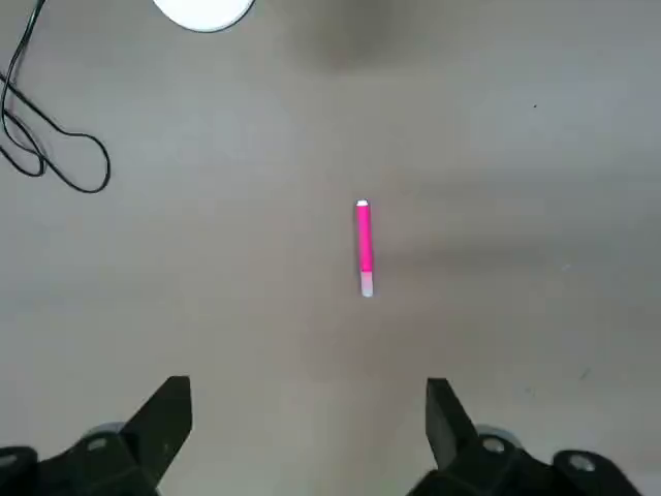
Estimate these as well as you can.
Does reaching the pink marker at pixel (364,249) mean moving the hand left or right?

Right.

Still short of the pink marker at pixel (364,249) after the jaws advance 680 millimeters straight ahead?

No.

